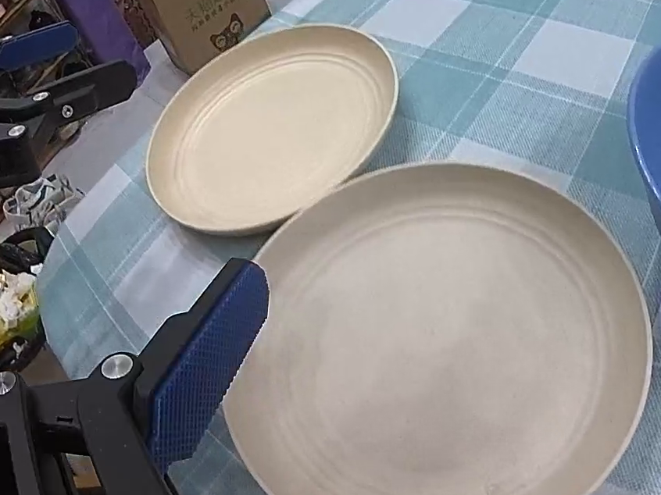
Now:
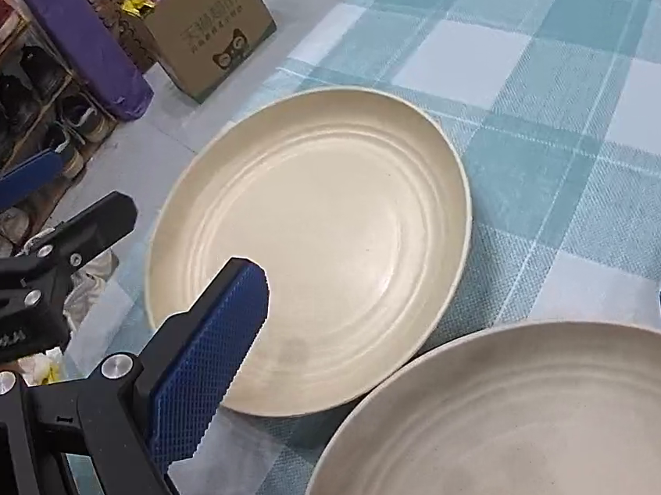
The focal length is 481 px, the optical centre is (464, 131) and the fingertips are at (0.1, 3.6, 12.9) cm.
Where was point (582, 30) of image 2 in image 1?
out of view
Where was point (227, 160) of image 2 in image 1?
[217, 79]
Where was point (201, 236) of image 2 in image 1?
[192, 133]
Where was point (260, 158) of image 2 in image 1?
[245, 78]
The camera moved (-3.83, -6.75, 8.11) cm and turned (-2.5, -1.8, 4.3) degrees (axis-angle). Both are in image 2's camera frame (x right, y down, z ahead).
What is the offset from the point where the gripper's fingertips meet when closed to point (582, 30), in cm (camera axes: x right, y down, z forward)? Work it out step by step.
Same point in image 1: out of view, so can't triangulate
Depth ≈ 32.5 cm
Right of the camera ≈ 8.3 cm
Down from the camera ≈ -7.1 cm
From the fingertips = (right, down, depth) − fingertips = (8.3, -7.1, 32.5) − (0.1, 3.6, 12.9) = (8.2, -10.7, 19.6) cm
Would closing now pinch that exact spot? no
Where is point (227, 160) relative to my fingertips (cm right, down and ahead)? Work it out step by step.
Same point in image 1: (217, 79)
Lens distortion: too large to triangulate
Depth ≈ 28.5 cm
Right of the camera ≈ -15.4 cm
Down from the camera ≈ 1.9 cm
From the fingertips = (right, down, depth) − fingertips = (-15.4, 1.9, 28.5) − (0.1, 3.6, 12.9) = (-15.5, -1.7, 15.6) cm
Would closing now pinch that exact spot? no
